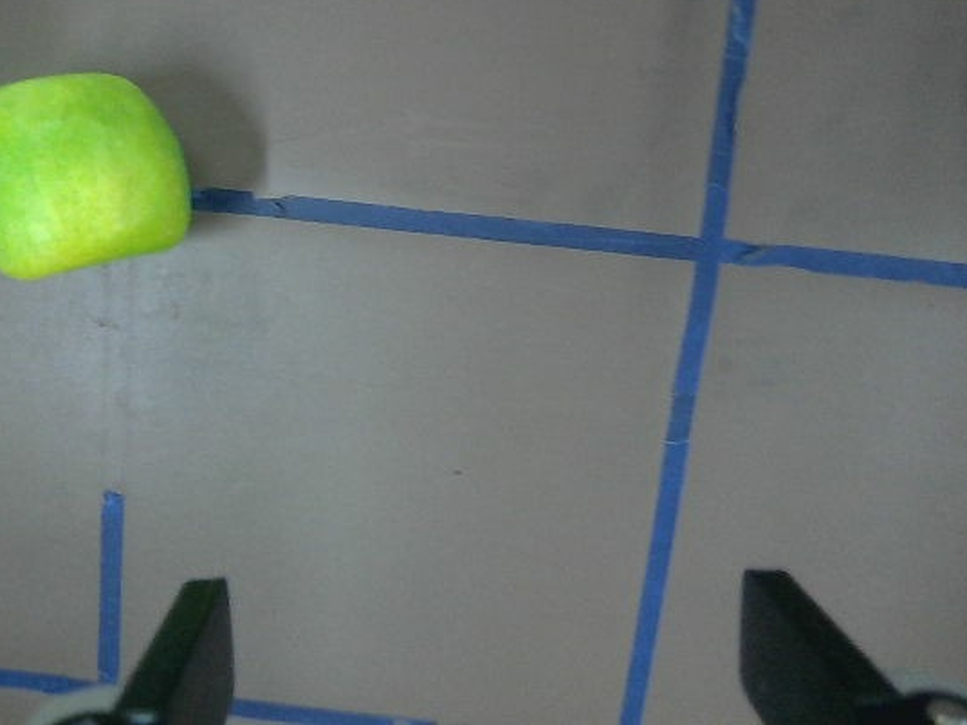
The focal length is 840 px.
Q1. The apple — how much sideways and how much up or down to line up in centimetres?
A1. left 13.2 centimeters and up 8.6 centimeters

Q2. If the hand keeps moving straight where it points, how far until the fingertips are level with the apple in centimetres?
A2. 14.0 centimeters

